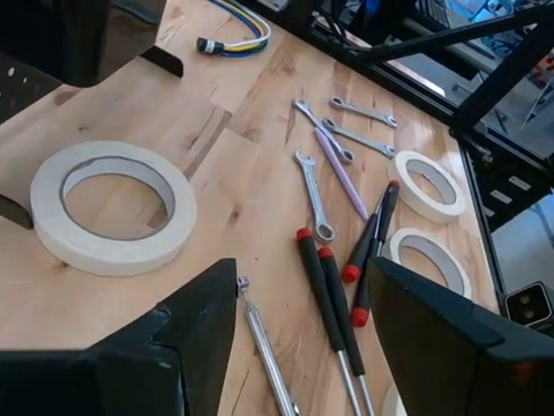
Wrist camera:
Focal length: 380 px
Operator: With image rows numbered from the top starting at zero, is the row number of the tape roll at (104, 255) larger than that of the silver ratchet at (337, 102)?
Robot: yes
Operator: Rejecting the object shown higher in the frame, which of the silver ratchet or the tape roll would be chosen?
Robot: the tape roll
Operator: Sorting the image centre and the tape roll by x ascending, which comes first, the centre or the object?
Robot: the object
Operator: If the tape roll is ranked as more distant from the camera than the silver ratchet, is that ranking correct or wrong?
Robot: wrong
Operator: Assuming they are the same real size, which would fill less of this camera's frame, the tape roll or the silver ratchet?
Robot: the silver ratchet
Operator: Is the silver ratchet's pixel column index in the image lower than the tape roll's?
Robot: no
